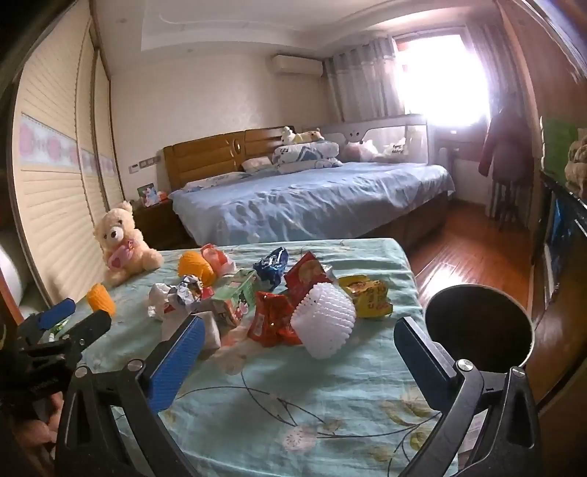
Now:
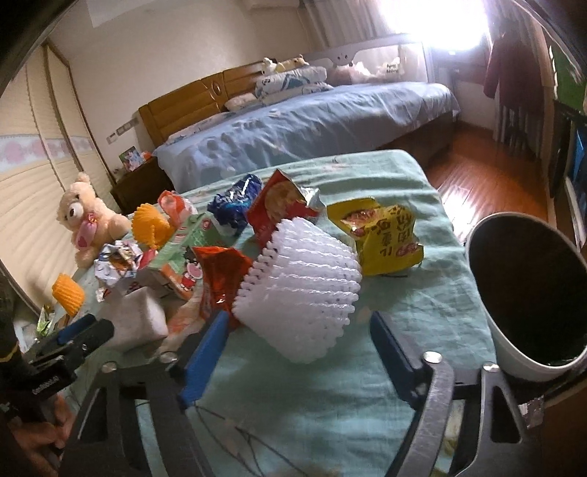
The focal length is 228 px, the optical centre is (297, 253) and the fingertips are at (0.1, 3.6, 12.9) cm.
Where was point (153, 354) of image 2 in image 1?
[207, 358]
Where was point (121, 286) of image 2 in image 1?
[190, 307]
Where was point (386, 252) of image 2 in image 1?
[370, 306]
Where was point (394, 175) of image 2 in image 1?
[383, 259]
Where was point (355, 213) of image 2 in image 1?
[355, 283]
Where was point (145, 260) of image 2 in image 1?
[206, 293]
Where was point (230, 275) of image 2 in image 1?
[277, 312]
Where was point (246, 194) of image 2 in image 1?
[280, 262]
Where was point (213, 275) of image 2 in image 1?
[270, 310]
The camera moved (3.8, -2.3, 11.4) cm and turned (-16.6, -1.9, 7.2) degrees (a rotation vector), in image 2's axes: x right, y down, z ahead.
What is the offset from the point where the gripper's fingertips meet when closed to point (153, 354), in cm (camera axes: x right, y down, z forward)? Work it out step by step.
Same point in image 1: (207, 358)
Lens distortion: too large to triangulate
Estimated depth ~ 15.3 cm
Right of the camera ~ -12.5 cm
Down from the camera ~ 8.7 cm
From the fingertips = (right, down, depth) - fingertips = (-12.5, 8.7, 15.3) - (0.1, 3.6, 12.9) = (-12.6, 5.1, 2.4) cm
Between the fingers? no
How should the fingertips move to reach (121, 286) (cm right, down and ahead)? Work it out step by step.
Same point in image 1: (190, 307)
Lens distortion: too large to triangulate
Estimated depth ~ 16.3 cm
Right of the camera ~ -16.4 cm
Down from the camera ~ 3.1 cm
From the fingertips = (right, down, depth) - fingertips = (-16.4, 3.1, 16.3) - (0.1, 3.6, 12.9) = (-16.5, -0.5, 3.4) cm
Between the fingers? no
